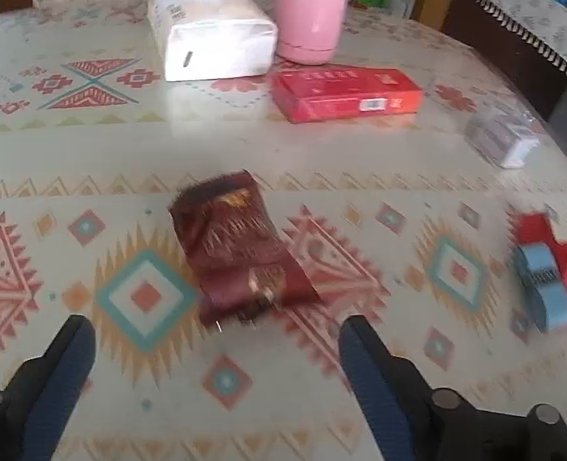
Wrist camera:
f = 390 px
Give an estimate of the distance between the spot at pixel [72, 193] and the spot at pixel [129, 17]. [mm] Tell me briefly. Best guess: 297 millimetres.
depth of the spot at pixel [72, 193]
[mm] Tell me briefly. Roughly 209 millimetres from the viewpoint.
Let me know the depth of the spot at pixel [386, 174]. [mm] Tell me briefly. I'd estimate 273 millimetres.
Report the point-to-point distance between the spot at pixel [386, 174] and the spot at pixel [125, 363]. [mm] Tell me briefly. They're about 212 millimetres apart.
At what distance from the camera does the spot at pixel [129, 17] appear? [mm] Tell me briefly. Maybe 383 millimetres.
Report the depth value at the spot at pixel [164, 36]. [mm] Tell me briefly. Approximately 271 millimetres.
